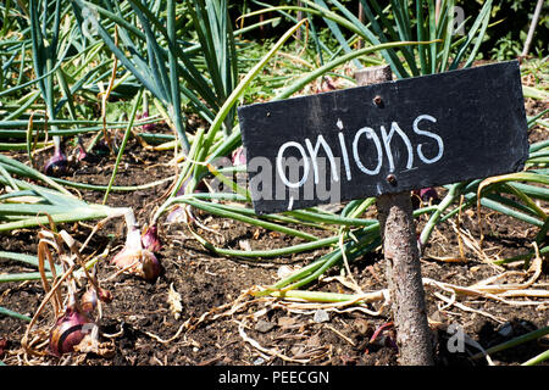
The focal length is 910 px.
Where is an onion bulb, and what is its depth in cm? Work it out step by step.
Position in the image: (68, 332)
Endpoints: (51, 352), (83, 313)
Apparent size = √((83 - 51)² + (352 - 313)²) = 50 px
Physical size ≈ 5.7 cm
Depth = focal length · physical size / apparent size = 910 · 5.7 / 50 = 103.7 cm
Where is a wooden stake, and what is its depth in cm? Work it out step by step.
Position in the image: (401, 261)
Endpoints: (372, 68), (419, 363)
Apparent size = √((419 - 372)² + (363 - 68)²) = 299 px
Physical size ≈ 31.5 cm
Depth = focal length · physical size / apparent size = 910 · 31.5 / 299 = 95.9 cm
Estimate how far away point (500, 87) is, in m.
0.91
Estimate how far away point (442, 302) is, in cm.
111.2
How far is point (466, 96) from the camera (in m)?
0.90
